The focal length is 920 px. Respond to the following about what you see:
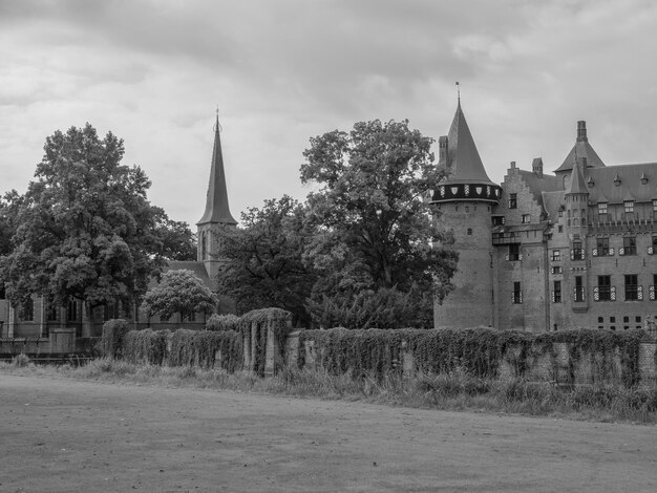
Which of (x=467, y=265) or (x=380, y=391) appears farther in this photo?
(x=467, y=265)

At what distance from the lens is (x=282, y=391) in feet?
85.4

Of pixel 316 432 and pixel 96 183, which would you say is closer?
pixel 316 432

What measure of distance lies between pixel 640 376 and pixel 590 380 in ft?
3.93

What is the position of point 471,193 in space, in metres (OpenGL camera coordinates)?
(10.77, 3.99, -69.38)

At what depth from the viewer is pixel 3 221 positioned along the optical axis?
212 feet

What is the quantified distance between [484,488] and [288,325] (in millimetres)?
22103

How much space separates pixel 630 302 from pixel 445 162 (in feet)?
56.5

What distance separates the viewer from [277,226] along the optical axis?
6062 centimetres

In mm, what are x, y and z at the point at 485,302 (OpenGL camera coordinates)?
(11907, -4261, -70000)

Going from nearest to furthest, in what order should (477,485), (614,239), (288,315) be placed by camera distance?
(477,485)
(288,315)
(614,239)

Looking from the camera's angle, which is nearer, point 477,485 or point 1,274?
point 477,485

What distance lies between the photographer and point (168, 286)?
2835 inches

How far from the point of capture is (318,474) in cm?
1079

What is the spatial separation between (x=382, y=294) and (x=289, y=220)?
10.1 metres

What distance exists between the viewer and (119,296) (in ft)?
174

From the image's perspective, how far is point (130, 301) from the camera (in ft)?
182

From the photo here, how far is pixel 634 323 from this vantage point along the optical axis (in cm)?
6806

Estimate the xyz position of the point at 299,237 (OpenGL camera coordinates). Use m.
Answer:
(-1.56, 0.48, -49.88)

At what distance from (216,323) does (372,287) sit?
9989 mm

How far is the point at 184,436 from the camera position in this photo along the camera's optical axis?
1402 centimetres

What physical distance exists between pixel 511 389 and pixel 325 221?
27.5 metres

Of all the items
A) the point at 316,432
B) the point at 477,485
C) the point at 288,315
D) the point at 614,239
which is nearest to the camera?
the point at 477,485
